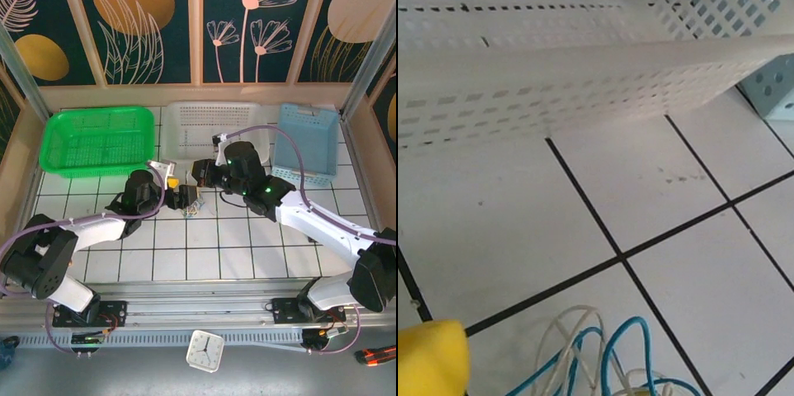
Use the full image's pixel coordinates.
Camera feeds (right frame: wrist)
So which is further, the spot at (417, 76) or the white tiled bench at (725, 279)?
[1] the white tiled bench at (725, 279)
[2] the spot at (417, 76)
[1]
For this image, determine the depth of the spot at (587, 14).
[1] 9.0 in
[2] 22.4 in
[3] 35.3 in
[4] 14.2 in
[4]
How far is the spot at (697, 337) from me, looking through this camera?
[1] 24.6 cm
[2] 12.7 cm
[1]
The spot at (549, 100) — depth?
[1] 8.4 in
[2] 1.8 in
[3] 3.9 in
[1]
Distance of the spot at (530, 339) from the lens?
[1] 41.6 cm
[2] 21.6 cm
[2]
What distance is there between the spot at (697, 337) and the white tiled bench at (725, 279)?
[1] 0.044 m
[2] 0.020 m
[1]
